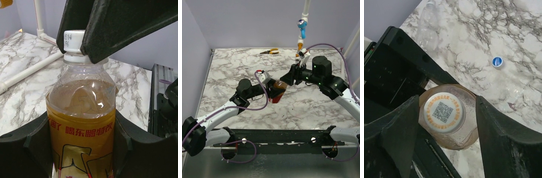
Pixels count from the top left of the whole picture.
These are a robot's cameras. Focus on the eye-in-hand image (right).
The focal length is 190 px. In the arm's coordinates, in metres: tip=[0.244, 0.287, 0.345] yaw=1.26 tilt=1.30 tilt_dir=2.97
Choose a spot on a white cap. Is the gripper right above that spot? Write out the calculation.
White cap: pixel (443, 111)
Spot straight below the gripper: (446, 99)
Error right in the picture ≈ 0.004 m
Error up in the picture ≈ -0.011 m
Picture right, in the arm's axes = (cos(yaw), sin(yaw)) = (cos(1.26), sin(1.26)) = (0.306, 0.952)
Picture up, in the arm's axes = (-sin(yaw), cos(yaw)) = (-0.952, 0.306)
Move = error right × picture right + error up × picture up = 0.004 × (0.306, 0.952) + (-0.011) × (-0.952, 0.306) = (0.012, 0.000) m
Target = tip + move = (0.244, 0.287) + (0.012, 0.000) = (0.256, 0.287) m
Length of the move = √(0.012² + 0.000²) = 0.012 m
Lined up (within 0.02 m)? 0.012 < 0.02, so yes
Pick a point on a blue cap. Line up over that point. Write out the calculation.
Blue cap: pixel (497, 61)
Spot straight below the gripper: (446, 99)
Error right in the picture ≈ -0.020 m (measured in the arm's xy plane; from this camera angle, the point appears right of the landing spot)
Error up in the picture ≈ 0.180 m
Picture right, in the arm's axes = (cos(yaw), sin(yaw)) = (cos(1.26), sin(1.26)) = (0.306, 0.952)
Picture up, in the arm's axes = (-sin(yaw), cos(yaw)) = (-0.952, 0.306)
Move = error right × picture right + error up × picture up = -0.020 × (0.306, 0.952) + 0.180 × (-0.952, 0.306) = (-0.177, 0.036) m
Target = tip + move = (0.244, 0.287) + (-0.177, 0.036) = (0.067, 0.323) m
Length of the move = √((-0.177)² + 0.036²) = 0.181 m
Lined up before moving (within 0.02 m)? 0.181 ≥ 0.02, so no
